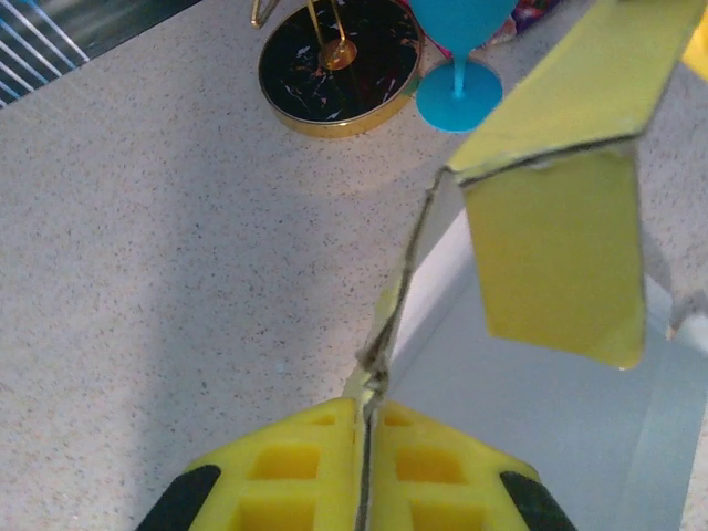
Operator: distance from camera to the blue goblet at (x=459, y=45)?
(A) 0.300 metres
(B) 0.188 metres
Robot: (A) 0.300 metres
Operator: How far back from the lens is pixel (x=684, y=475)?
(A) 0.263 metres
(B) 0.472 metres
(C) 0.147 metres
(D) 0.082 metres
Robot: (A) 0.263 metres
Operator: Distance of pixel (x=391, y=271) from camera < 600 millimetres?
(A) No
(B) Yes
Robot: (B) Yes
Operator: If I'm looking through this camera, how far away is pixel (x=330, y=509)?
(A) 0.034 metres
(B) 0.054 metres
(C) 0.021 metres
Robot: (B) 0.054 metres
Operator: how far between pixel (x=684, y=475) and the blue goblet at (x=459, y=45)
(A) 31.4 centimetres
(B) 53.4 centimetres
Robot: (A) 31.4 centimetres
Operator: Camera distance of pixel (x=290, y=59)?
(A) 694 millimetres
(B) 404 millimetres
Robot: (B) 404 millimetres
